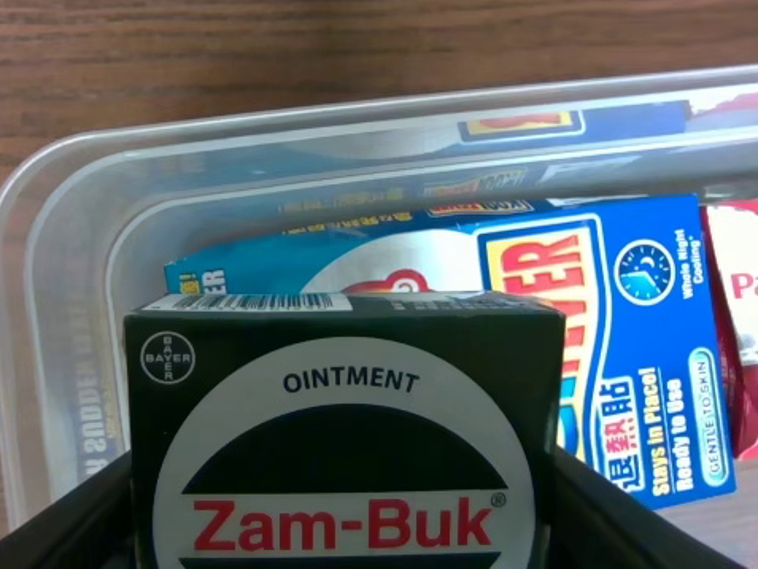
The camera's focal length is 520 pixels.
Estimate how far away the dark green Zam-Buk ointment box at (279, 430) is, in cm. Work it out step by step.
Real size ≈ 6.0 cm
Edges: (131, 430), (555, 430)
Apparent size = 555 − 131 = 424 px
Distance from the camera = focal length × real size ÷ apparent size = 520 × 6.0 ÷ 424 = 7.4 cm
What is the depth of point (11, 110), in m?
0.17
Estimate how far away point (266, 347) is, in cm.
7.0
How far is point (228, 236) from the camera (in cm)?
17.5
